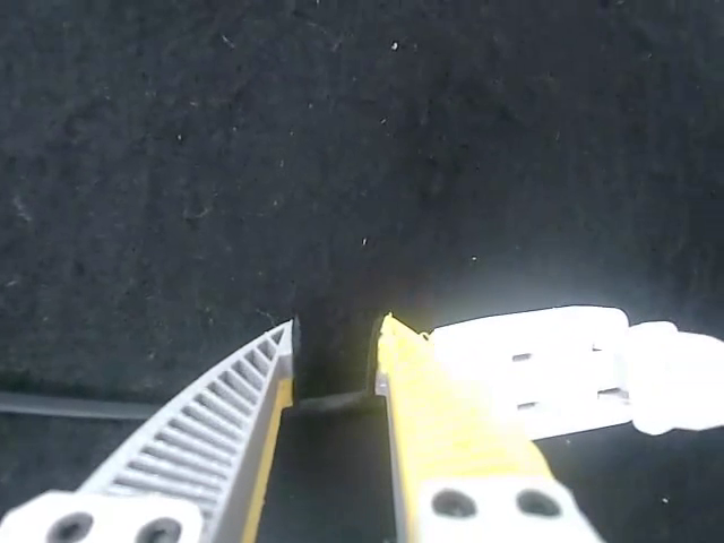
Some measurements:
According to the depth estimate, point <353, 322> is 13.7cm from the camera.
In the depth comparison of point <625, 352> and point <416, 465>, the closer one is point <416, 465>.
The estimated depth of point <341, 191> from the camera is 14.1cm.
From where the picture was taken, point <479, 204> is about 15.1cm away.
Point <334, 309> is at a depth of 13.7cm.
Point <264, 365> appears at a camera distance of 11.5cm.
